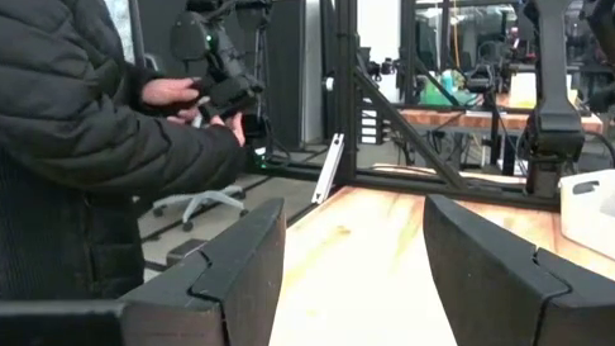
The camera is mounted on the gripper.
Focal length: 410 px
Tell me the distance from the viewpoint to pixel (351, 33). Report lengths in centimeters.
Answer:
Approximately 75.6 centimeters.
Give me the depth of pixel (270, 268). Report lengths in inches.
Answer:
I'd say 3.4 inches.
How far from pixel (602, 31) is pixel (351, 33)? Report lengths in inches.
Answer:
They're about 16.2 inches apart.
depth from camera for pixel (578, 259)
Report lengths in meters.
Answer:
It's about 0.517 meters away.
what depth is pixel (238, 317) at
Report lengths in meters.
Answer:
About 0.067 meters.
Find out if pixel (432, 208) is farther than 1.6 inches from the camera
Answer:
Yes.
